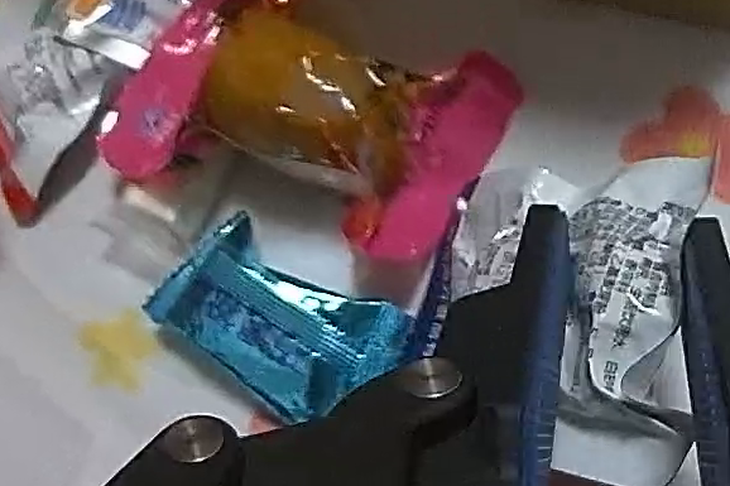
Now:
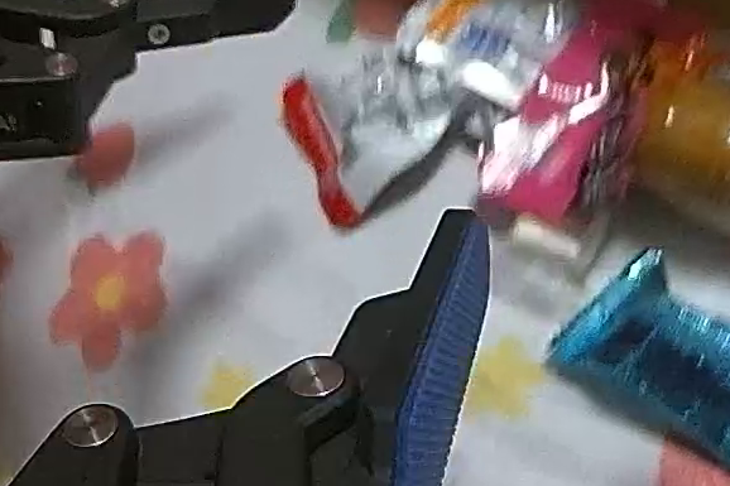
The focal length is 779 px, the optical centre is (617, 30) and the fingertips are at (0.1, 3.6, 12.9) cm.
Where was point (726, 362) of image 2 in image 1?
[295, 321]
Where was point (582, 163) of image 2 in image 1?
[182, 122]
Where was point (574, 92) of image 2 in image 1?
[180, 50]
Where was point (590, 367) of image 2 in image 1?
[177, 334]
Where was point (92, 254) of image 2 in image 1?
out of view
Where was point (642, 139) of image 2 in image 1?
[211, 88]
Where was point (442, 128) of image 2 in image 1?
[95, 104]
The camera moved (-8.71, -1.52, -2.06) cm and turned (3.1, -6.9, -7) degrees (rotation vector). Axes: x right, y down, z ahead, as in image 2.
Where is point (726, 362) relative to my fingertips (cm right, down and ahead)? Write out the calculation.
Match in image 1: (295, 321)
Lens distortion: too large to triangulate
Estimated depth ≈ 17.2 cm
Right of the camera ≈ 2.6 cm
Down from the camera ≈ 7.9 cm
Offset = (right, down, depth) - fingertips = (2.6, 7.9, 17.2) - (0.1, 3.6, 12.9) = (2.5, 4.3, 4.3) cm
Between the fingers? no
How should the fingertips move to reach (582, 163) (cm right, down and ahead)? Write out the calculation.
Match in image 1: (182, 122)
Lens distortion: too large to triangulate
Estimated depth ≈ 21.7 cm
Right of the camera = (x - centre x) * depth / focal length = (582 - 617) * 21.7 / 779 = -1.0 cm
Down from the camera = (y - centre y) * depth / focal length = (163 - 30) * 21.7 / 779 = 3.7 cm
Offset = (right, down, depth) - fingertips = (-1.0, 3.7, 21.7) - (0.1, 3.6, 12.9) = (-1.1, 0.1, 8.8) cm
Between the fingers? no
